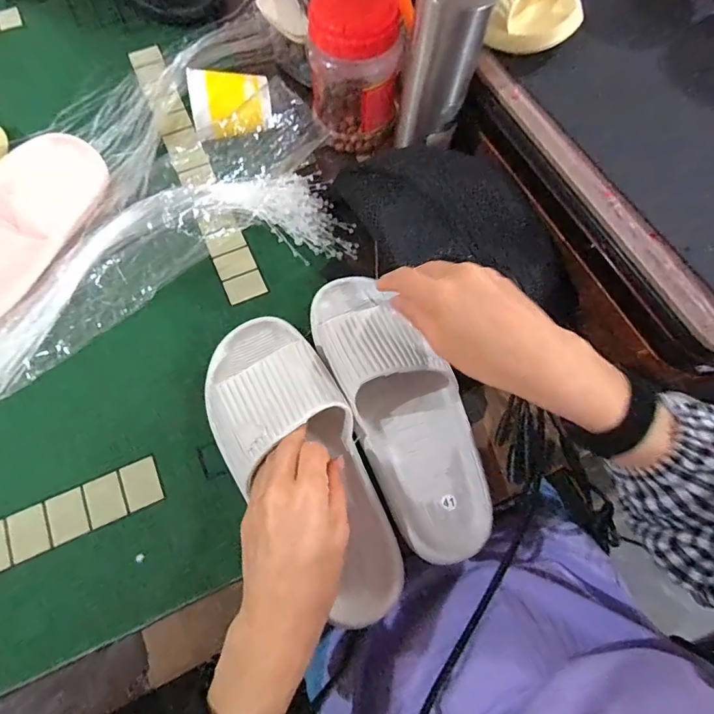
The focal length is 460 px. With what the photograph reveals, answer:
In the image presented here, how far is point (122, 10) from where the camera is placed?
612 millimetres

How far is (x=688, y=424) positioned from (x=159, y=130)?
0.594 metres

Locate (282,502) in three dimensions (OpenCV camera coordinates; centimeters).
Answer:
(-4.8, 9.4, 29.5)

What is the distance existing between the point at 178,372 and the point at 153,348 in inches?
1.44

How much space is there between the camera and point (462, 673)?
0.337 meters

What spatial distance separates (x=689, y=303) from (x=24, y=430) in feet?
1.843

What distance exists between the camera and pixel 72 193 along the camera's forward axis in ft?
1.557

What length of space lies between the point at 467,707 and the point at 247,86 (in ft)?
1.960

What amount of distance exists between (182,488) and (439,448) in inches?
8.72

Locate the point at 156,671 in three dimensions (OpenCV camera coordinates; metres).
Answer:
(-0.150, 0.237, 0.344)

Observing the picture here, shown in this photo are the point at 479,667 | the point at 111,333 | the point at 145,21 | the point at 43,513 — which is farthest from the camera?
the point at 145,21

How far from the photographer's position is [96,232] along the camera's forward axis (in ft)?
1.522

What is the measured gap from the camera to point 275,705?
26.1cm

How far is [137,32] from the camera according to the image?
0.610m

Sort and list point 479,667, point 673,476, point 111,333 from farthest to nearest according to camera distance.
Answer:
1. point 111,333
2. point 479,667
3. point 673,476

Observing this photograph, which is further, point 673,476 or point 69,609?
point 69,609

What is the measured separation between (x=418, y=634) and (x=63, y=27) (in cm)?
85.2

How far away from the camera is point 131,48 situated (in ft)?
2.008

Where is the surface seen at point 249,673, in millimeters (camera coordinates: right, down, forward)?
(-62, 183, 264)

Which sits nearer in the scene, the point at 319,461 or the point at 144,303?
the point at 319,461

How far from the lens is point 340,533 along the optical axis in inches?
12.16

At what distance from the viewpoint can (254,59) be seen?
59.5 centimetres
